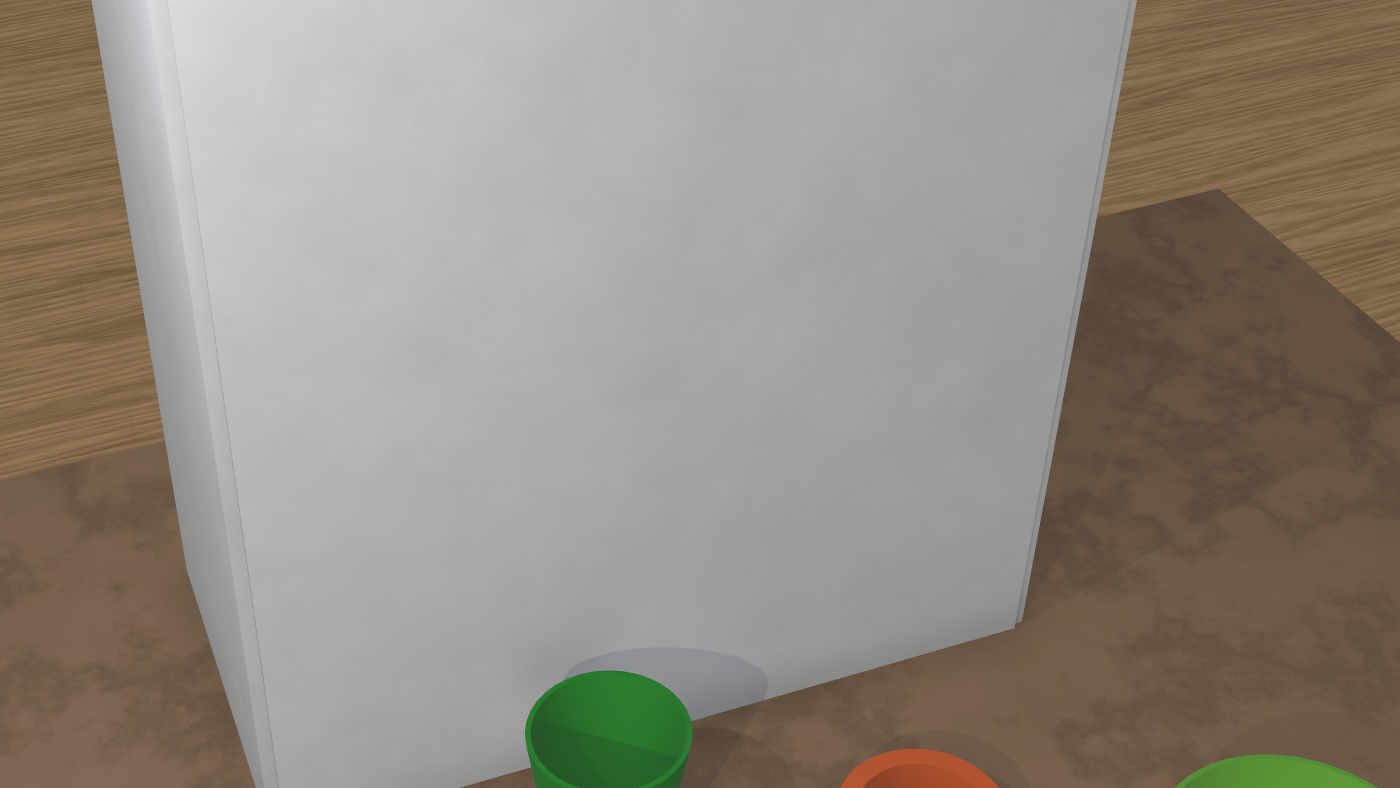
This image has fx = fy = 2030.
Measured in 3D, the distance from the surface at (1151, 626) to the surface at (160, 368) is sixty-three centimetres.
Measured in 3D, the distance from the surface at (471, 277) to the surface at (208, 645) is forty-one centimetres.
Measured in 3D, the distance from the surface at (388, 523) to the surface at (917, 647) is thirty-eight centimetres.
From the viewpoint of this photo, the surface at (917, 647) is one hundred twenty-five centimetres away.
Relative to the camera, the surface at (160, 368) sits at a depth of one hundred fifteen centimetres.
